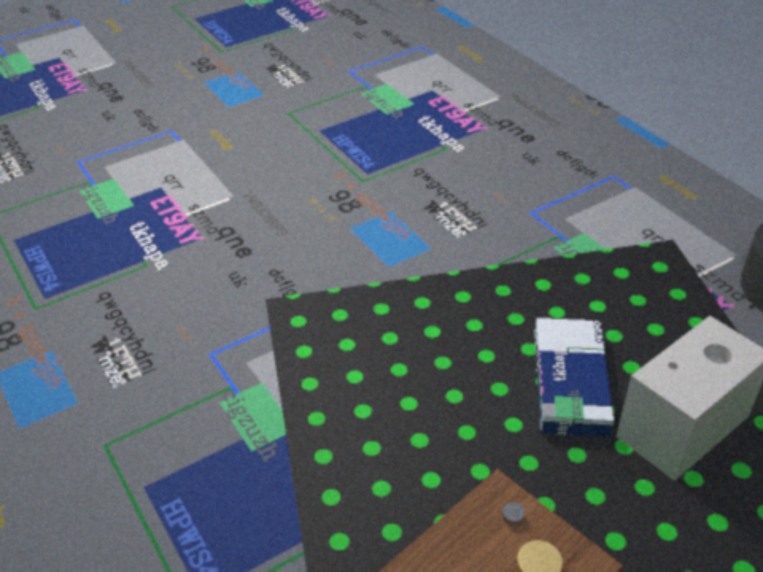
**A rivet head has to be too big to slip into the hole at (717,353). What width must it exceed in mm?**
20mm

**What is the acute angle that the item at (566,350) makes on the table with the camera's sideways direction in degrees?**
85°

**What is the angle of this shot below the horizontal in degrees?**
42°

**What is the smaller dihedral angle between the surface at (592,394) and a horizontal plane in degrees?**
0°

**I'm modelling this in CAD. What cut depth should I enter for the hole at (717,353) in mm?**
14mm

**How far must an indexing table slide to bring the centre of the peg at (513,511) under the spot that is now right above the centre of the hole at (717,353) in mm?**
191mm

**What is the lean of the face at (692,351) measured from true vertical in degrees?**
90°

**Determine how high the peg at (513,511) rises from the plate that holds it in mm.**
7mm

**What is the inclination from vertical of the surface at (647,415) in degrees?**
0°

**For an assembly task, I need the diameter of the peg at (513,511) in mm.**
15mm

